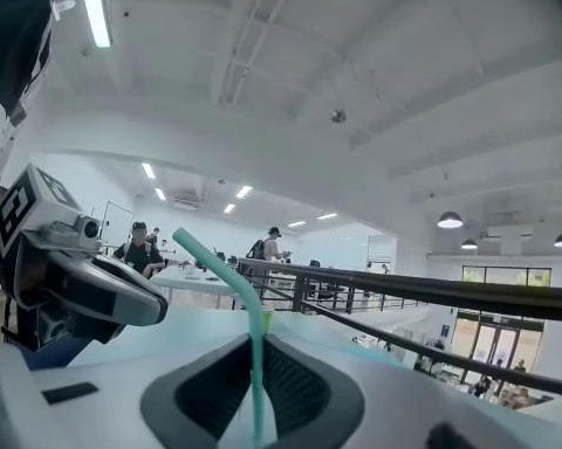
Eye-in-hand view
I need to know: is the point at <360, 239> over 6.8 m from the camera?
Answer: no
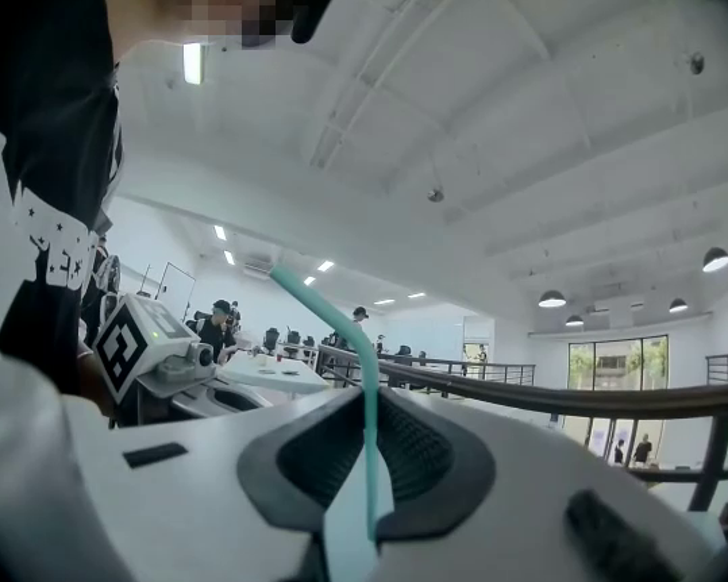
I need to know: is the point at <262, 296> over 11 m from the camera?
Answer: no
